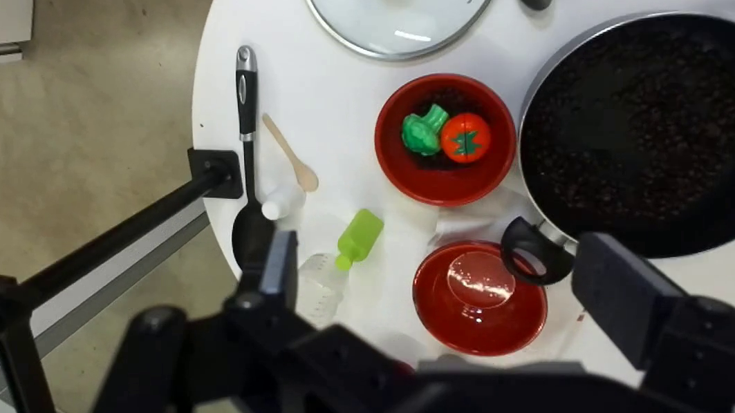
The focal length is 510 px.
Judging from the image, how far is the red tomato at (465, 137) from the green broccoli at (422, 132)?
52 mm

Looking at the orange bowl, how wide is it?
166 mm

Give me the range from the camera to the orange bowl.
633 mm

Let me know the depth of the red tomato.
586 mm

